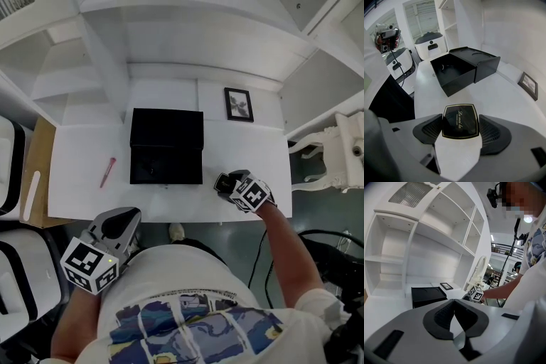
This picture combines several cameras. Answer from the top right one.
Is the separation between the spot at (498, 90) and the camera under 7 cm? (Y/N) N
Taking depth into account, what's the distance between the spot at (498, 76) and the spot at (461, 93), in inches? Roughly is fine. 7 in
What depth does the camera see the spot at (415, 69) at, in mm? 877 mm
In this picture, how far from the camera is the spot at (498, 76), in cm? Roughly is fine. 19 cm
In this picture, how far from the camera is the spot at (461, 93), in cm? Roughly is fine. 18 cm
